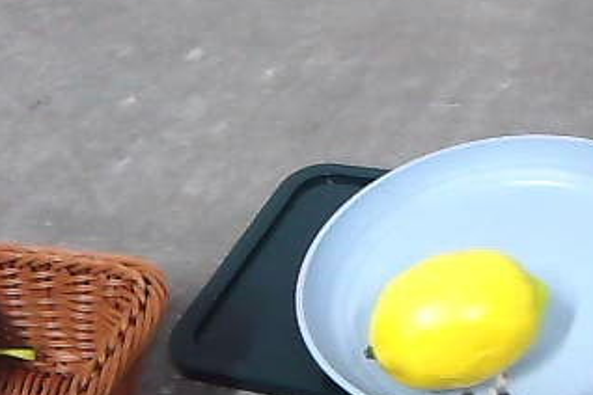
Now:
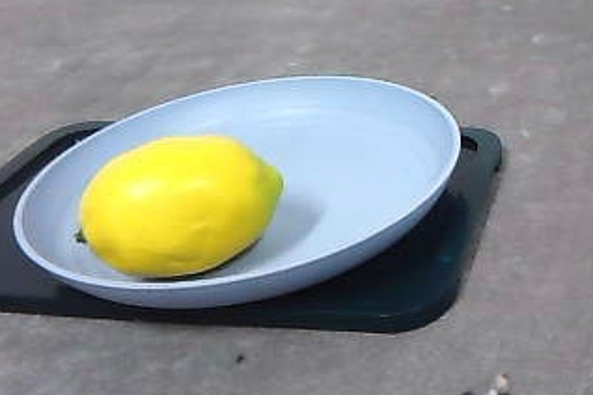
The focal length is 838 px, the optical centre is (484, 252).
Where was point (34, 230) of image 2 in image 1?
[317, 327]
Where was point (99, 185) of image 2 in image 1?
[390, 311]
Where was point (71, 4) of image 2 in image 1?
out of view
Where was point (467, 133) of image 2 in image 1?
out of view
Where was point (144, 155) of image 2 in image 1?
[428, 280]
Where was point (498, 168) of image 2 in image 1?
out of view
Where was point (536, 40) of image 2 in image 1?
out of view
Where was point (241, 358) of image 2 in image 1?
out of view
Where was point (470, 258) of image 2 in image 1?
out of view
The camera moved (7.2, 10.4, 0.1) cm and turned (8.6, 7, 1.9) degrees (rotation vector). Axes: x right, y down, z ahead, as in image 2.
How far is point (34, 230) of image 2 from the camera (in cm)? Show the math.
Match in image 1: (317, 327)
Lens distortion: small
Corrected for the turn = (317, 327) rotated by (-8.6, -7, -1.9) degrees = (206, 469)
Disparity in y = 469 - 230 = 239 px
Pixels from centre = 469 - 252 = 217 px
Depth = (focal length · move down - pixels from centre · move ahead) / disparity = (838 · 10.4 - 217 · 0.1) / 239 = (8715.2 - 21.7) / 239 = 8693.5 / 239 = 36.4 cm
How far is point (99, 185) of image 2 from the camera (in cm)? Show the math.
Match in image 1: (390, 311)
Lens distortion: small
Corrected for the turn = (390, 311) rotated by (-8.6, -7, -1.9) degrees = (285, 448)
Disparity in y = 448 - 185 = 263 px
Pixels from centre = 448 - 252 = 196 px
Depth = (focal length · move down - pixels from centre · move ahead) / disparity = (838 · 10.4 - 196 · 0.1) / 263 = (8715.2 - 19.6) / 263 = 8695.6 / 263 = 33.1 cm
